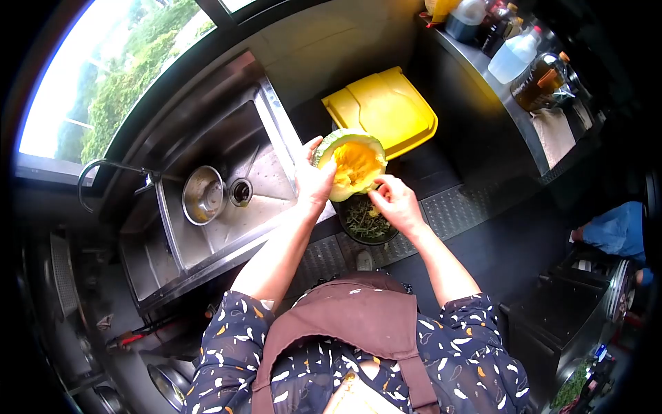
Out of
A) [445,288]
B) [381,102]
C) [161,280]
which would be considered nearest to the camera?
[445,288]

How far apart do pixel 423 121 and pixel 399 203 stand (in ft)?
1.851

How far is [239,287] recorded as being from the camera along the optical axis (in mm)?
289

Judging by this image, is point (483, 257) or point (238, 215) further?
point (483, 257)

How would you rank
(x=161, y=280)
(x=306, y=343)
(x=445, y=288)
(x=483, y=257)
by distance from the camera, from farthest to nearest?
(x=483, y=257) > (x=161, y=280) > (x=445, y=288) > (x=306, y=343)

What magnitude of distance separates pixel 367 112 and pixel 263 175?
47.8 cm

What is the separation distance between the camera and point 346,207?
3.699 ft

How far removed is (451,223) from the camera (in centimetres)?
124.9

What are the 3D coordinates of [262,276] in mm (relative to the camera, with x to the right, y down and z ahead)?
(-110, 86, 296)

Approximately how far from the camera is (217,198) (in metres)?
0.814

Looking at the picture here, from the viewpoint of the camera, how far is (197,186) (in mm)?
780

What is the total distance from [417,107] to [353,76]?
1.155 ft

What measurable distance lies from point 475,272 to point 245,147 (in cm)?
160.9

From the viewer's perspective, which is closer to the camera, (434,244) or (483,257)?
(434,244)

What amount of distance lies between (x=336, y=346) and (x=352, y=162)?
40.5 cm

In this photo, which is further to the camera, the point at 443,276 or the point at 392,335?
the point at 443,276

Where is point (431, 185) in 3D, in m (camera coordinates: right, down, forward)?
(0.622, -0.214, 1.281)

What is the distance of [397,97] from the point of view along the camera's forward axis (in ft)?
2.428

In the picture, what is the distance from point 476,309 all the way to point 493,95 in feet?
2.274

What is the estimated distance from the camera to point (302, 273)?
141.3cm

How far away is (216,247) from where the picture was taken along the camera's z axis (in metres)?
0.791

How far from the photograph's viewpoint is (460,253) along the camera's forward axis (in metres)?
1.255

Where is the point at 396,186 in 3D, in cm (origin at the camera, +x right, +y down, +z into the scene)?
(11.3, -6.0, 38.6)
